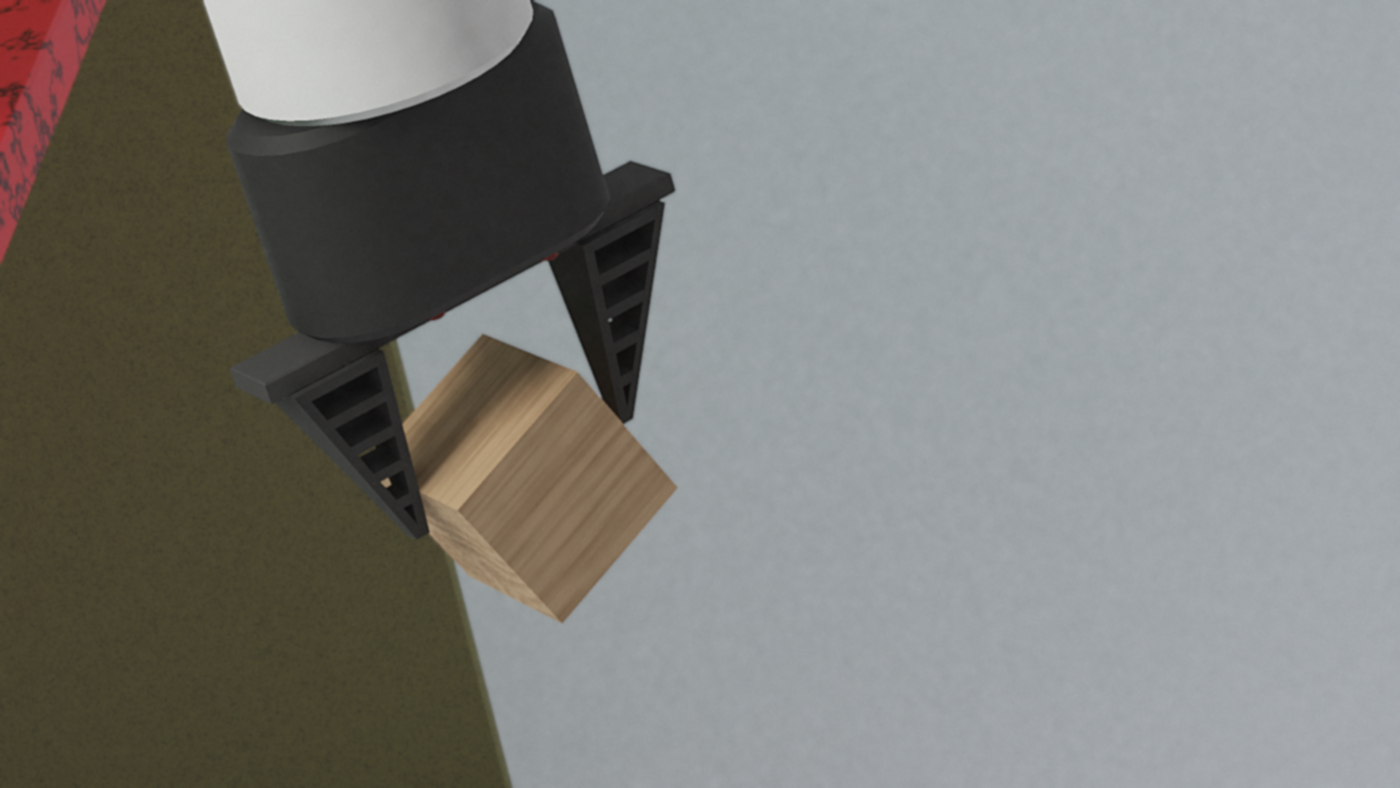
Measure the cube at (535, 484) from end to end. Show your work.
True span ≈ 6.5 cm
Endpoints: (430, 392), (618, 557)
Span in pixels = √((618 − 430)² + (557 − 392)²) = 250 px
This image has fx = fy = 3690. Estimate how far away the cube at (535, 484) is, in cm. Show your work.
Depth = focal length × true span ÷ span in pixels = 3690 × 6.5 ÷ 250 = 95.9 cm
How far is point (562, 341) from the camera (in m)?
2.837
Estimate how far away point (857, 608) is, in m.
2.442
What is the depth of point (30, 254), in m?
2.094
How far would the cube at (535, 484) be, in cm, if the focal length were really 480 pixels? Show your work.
Depth = focal length × true span ÷ span in pixels = 480 × 6.5 ÷ 250 = 12.5 cm
